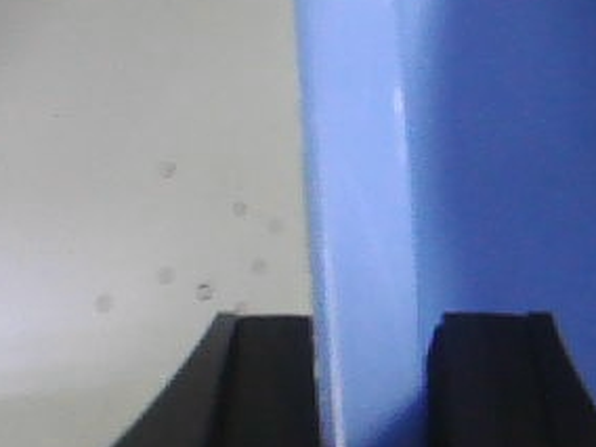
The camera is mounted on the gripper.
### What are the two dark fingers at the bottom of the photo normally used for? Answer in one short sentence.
They are used to grip and hold objects.

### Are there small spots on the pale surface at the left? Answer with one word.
Yes

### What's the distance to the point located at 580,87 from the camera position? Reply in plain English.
About 174 mm from the camera.

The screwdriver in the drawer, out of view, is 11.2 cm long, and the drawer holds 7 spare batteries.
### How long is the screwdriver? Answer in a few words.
11.2 cm long

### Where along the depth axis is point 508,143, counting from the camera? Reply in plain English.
About 169 mm.

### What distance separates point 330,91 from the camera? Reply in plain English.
It's roughly 100 mm from the lens.

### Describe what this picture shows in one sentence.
A blurry close-up shows two dark gripper fingers on either side of a blue edge, with a pale, spotted surface on the left and a darker blue area on the right.

